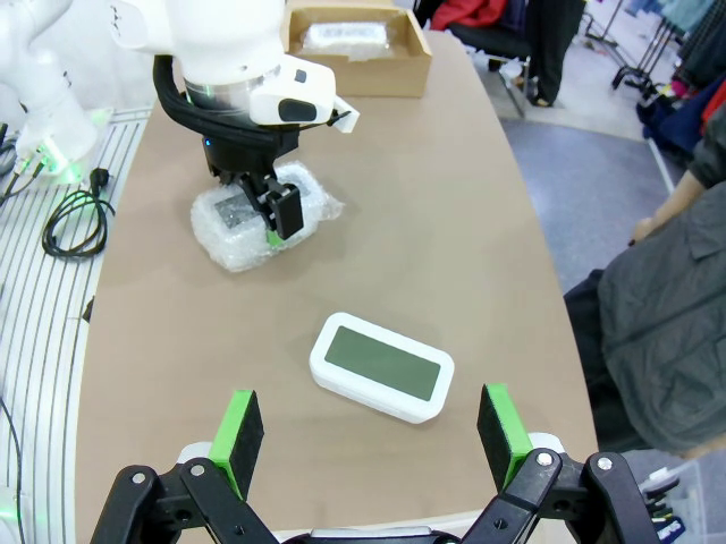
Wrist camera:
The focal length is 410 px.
Seen from the camera, the spot at pixel x=629, y=26 lies further off than the spot at pixel x=657, y=159 by about 116.2cm.
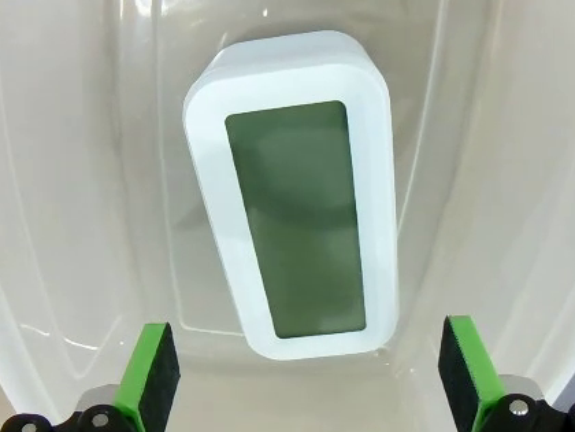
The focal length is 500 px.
Seen from the camera, the clock at x=290, y=253 lies further off than the spot at pixel x=568, y=349 by about 3.9cm.
